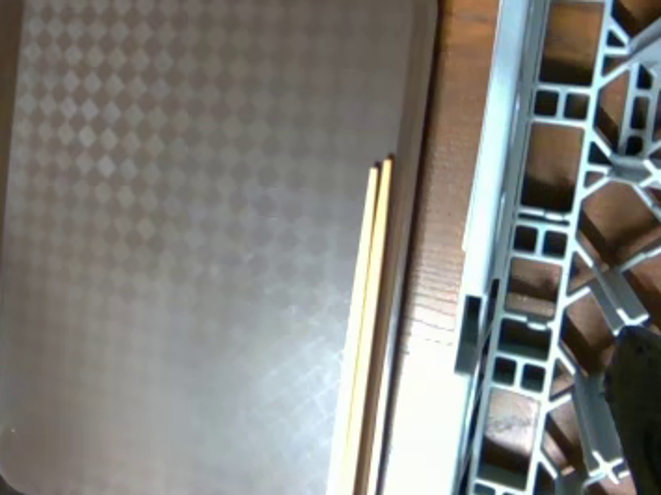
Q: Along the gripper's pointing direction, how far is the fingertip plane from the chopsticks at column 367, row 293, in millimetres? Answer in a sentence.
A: To be level with the chopsticks at column 367, row 293, the gripper must still advance 203 mm.
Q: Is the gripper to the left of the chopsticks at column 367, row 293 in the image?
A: Yep.
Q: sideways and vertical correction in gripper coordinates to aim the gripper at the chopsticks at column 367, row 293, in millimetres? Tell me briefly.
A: Go 35 mm right and 134 mm down.
